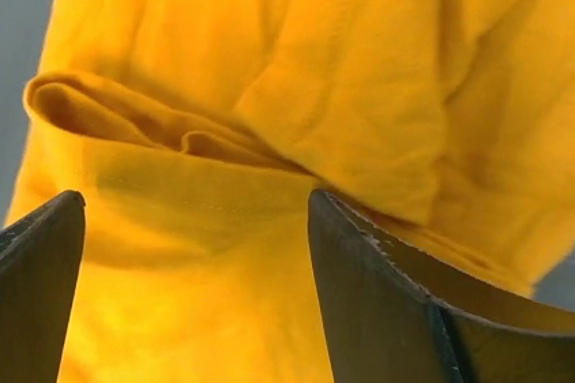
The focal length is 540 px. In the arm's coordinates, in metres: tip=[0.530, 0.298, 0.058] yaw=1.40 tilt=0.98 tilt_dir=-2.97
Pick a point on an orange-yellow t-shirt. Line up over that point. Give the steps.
Orange-yellow t-shirt: pixel (376, 0)
Where the gripper would land: (204, 201)
Offset right in the picture ~ 0.049 m
Offset up in the picture ~ 0.053 m
Picture right, in the arm's axes = (cos(yaw), sin(yaw)) = (cos(1.40), sin(1.40)) = (0.170, 0.985)
Picture up, in the arm's axes = (-sin(yaw), cos(yaw)) = (-0.985, 0.170)
Move = offset right * picture right + offset up * picture up = 0.049 * (0.170, 0.985) + 0.053 * (-0.985, 0.170) = (-0.044, 0.057) m
New position = tip + move = (0.530, 0.298) + (-0.044, 0.057) = (0.486, 0.355) m
Length of the move = sqrt((-0.044)**2 + 0.057**2) = 0.072 m
Lined up to begin with (within 0.02 m)? 0.072 >= 0.02, so no
